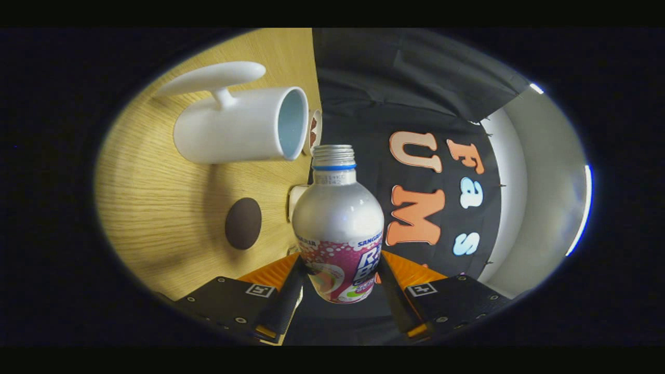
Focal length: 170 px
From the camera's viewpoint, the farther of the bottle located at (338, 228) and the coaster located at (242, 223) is the coaster.
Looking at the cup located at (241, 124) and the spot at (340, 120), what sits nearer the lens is the cup located at (241, 124).
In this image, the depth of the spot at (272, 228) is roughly thirty-five centimetres.
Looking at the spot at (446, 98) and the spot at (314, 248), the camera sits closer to the spot at (314, 248).
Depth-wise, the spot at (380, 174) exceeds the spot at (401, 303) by seventy-three centimetres.
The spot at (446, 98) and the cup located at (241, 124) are one hundred eight centimetres apart.
